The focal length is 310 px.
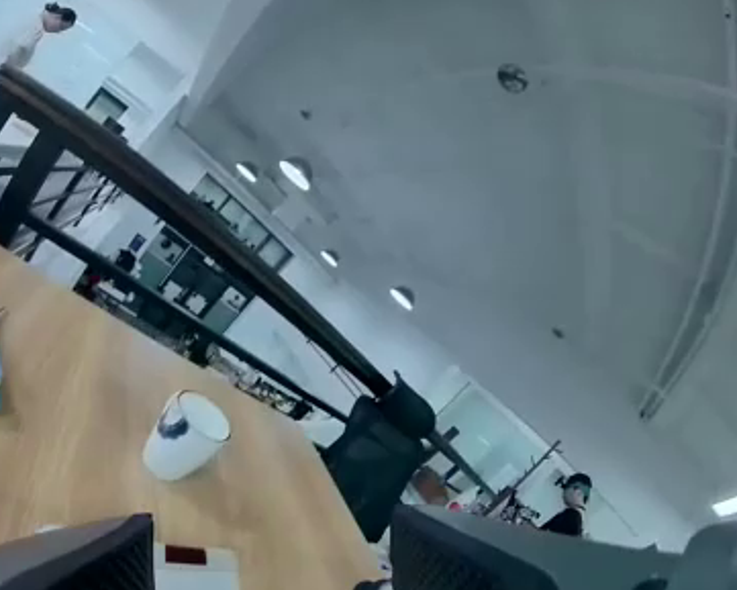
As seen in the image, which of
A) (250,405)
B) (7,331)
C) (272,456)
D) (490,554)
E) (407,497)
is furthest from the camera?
(407,497)

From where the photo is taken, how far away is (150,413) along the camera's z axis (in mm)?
328

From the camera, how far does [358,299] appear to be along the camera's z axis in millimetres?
6759

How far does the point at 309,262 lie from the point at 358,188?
2.205m

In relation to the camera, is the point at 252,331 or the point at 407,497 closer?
the point at 407,497

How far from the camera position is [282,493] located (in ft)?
1.456

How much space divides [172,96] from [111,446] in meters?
4.839

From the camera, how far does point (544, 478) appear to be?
4294 mm

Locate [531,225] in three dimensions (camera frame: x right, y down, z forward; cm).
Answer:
(183.6, -80.6, 357.3)

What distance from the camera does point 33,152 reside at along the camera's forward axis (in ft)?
1.228

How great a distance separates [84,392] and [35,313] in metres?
0.155

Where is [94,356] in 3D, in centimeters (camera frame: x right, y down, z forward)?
(-37.9, 7.1, 31.6)

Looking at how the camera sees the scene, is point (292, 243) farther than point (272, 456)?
Yes

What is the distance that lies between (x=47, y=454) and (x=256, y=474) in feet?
1.098

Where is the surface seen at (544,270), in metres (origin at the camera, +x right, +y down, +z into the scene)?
(2.197, -0.361, 3.957)

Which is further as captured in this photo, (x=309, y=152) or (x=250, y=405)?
(x=309, y=152)

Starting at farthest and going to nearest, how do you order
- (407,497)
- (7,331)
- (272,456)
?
(407,497)
(272,456)
(7,331)

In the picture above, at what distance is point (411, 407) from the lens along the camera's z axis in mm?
1144

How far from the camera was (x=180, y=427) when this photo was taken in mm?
249

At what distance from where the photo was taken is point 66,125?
391mm

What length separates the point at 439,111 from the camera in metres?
3.119

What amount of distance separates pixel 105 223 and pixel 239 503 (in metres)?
3.760

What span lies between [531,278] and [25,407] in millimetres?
4787
